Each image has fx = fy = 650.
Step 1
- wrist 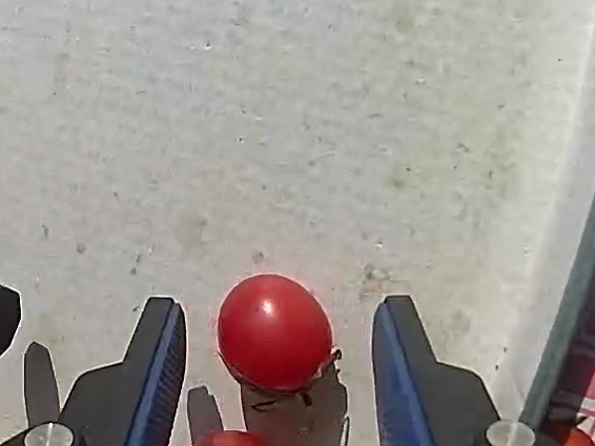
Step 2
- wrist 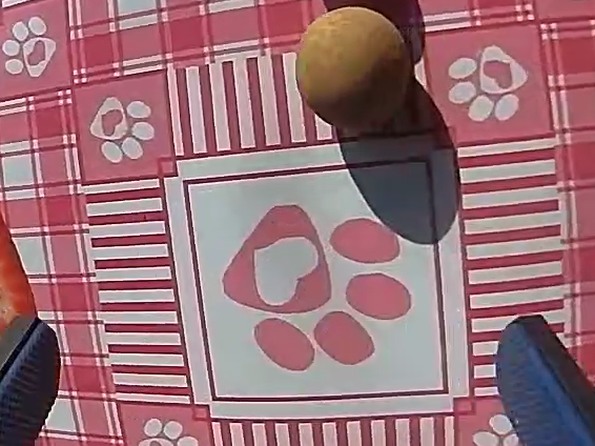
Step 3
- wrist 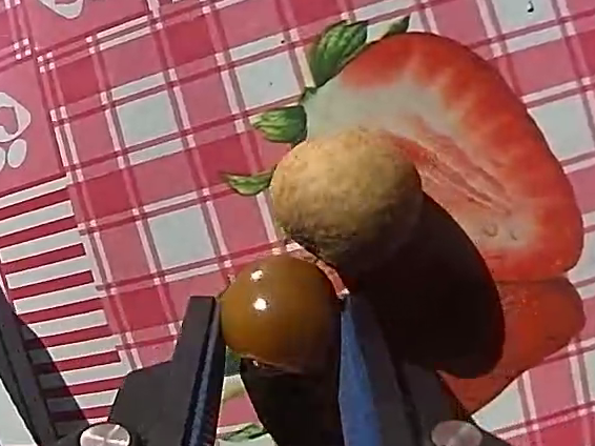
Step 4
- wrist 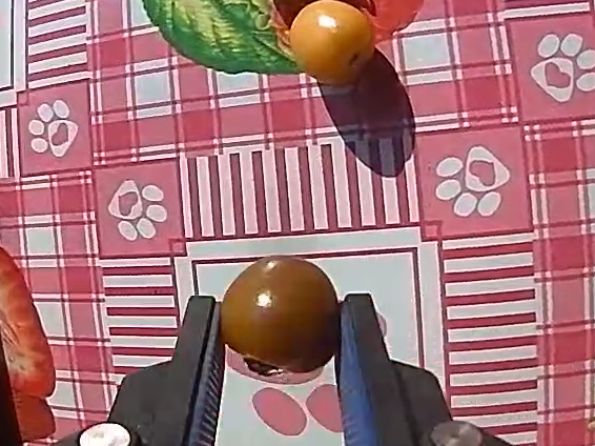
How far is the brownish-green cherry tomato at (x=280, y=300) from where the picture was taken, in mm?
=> 109 millimetres.
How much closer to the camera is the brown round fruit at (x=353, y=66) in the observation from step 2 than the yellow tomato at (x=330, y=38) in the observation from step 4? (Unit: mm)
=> 24 millimetres.
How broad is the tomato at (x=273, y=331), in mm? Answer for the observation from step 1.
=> 22 millimetres.
